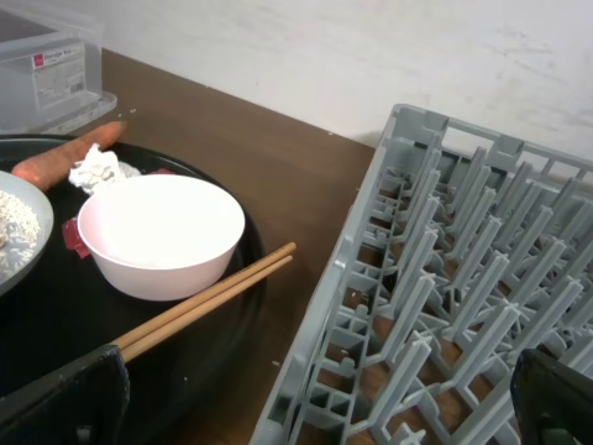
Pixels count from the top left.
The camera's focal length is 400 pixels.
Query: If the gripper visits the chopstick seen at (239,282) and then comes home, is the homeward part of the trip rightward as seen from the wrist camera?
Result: yes
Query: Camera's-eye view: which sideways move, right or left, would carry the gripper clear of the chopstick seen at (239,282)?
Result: right
